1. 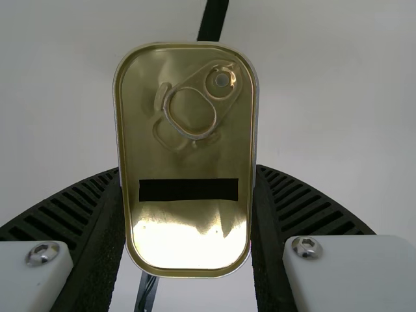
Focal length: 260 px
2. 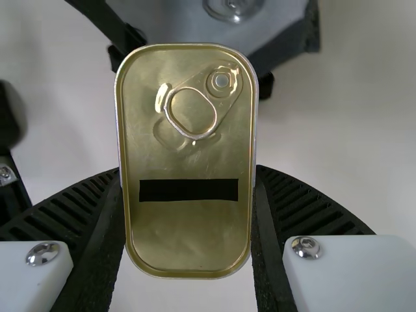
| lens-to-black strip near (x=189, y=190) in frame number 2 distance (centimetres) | 10.1 |
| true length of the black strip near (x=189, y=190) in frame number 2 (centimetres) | 3.9 |
